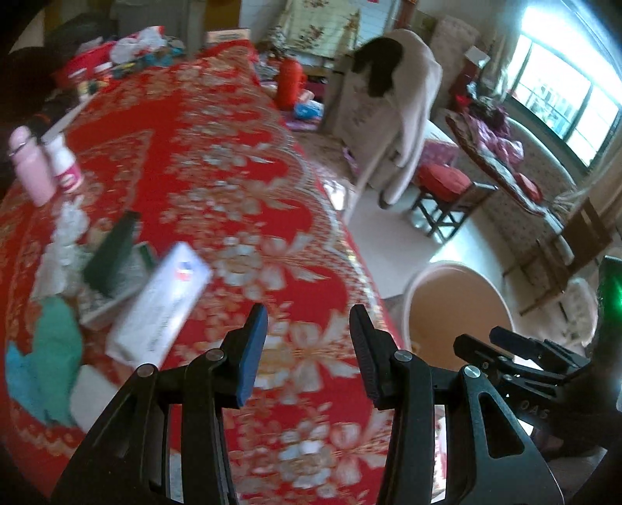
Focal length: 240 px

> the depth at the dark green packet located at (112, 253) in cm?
Roughly 16.5 centimeters.
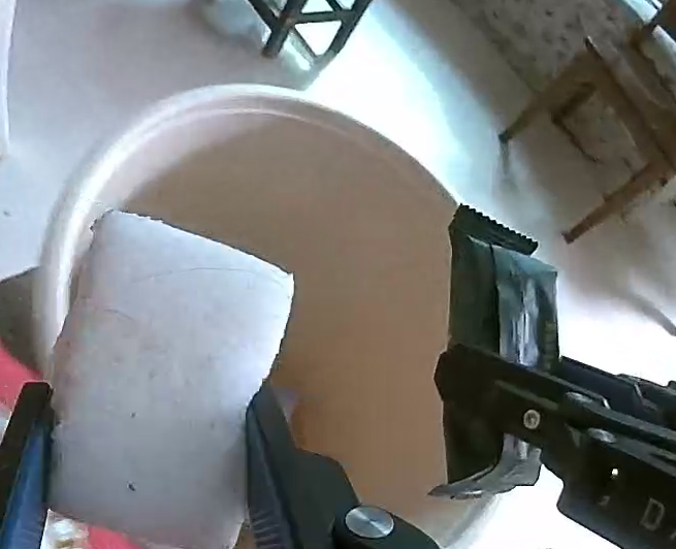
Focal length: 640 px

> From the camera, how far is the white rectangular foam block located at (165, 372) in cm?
Roughly 10.7 centimeters.
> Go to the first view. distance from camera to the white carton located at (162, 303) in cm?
Roughly 17.4 centimeters.
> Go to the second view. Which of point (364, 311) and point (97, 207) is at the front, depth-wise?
Point (97, 207).
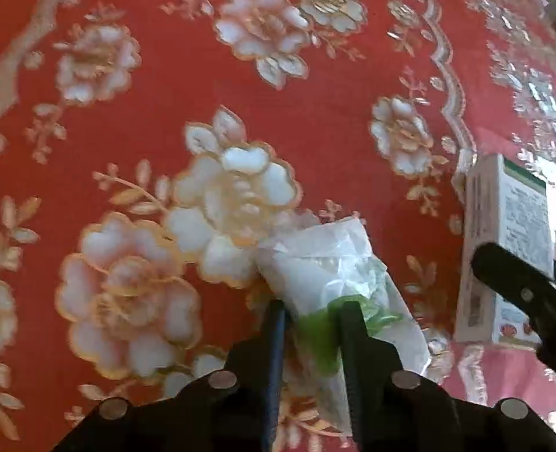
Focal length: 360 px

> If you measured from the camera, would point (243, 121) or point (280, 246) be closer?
Point (280, 246).
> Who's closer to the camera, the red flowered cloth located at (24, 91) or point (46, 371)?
Point (46, 371).
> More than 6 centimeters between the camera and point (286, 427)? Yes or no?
Yes.
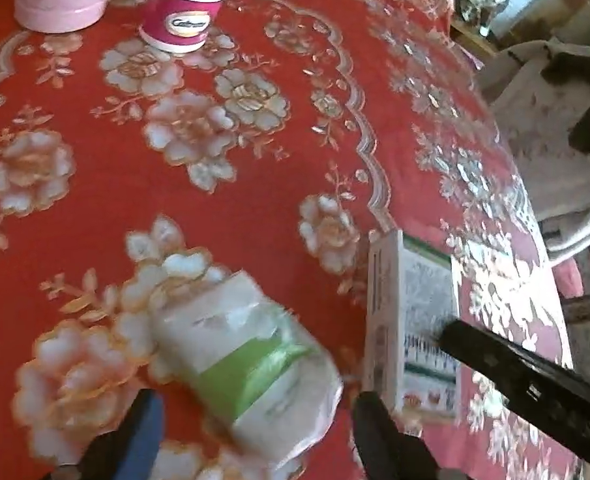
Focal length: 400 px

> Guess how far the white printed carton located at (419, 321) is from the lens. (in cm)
Roughly 19.9 centimeters.
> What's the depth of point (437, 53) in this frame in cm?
Roughly 52.6 centimeters.
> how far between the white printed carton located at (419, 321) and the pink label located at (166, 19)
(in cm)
Roughly 23.8 centimeters.
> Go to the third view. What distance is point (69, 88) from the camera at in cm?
Roughly 14.2 centimeters.
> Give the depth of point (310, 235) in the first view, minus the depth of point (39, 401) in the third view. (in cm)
17.4 centimeters.
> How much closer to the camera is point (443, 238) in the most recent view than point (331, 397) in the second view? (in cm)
19.7 centimeters.
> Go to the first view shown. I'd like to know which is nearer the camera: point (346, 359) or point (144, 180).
Point (346, 359).
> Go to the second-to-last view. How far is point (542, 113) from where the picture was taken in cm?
Roughly 25.4 centimeters.
